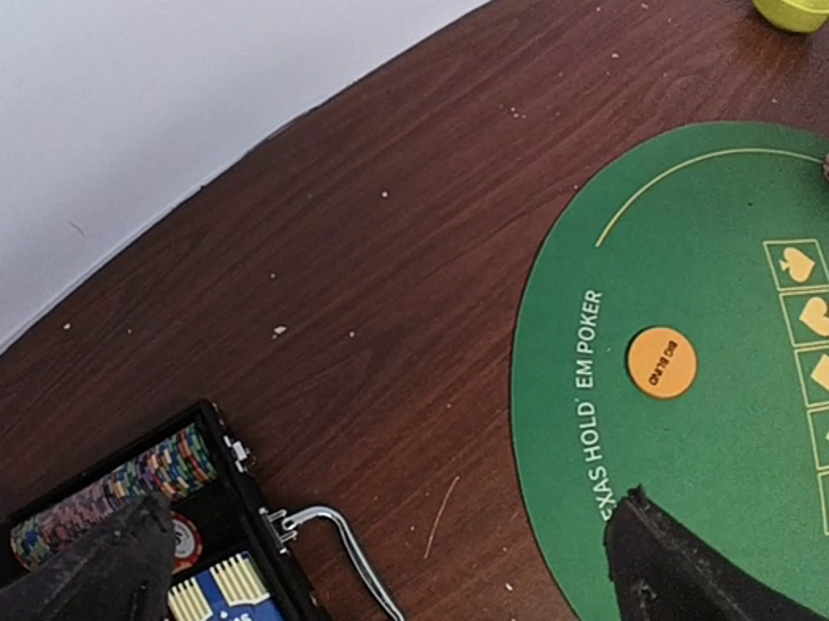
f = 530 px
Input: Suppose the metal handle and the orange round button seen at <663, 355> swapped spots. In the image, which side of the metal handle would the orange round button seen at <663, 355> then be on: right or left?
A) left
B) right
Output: A)
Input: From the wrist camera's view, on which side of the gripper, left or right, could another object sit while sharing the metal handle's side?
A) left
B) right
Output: A)
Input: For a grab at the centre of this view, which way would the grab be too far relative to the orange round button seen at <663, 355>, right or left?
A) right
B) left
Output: B)
